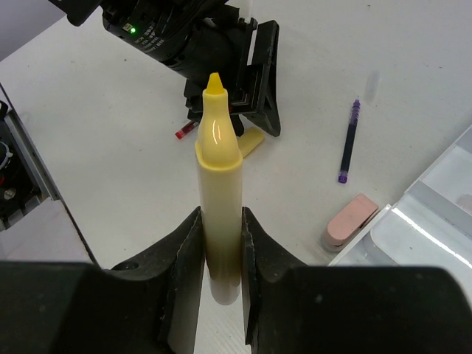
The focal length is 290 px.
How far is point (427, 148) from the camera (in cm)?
32.4
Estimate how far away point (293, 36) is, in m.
0.442
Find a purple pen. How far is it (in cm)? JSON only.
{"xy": [356, 107], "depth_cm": 35.9}
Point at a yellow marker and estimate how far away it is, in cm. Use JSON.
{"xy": [217, 150], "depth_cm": 8.6}
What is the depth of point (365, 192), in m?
0.319
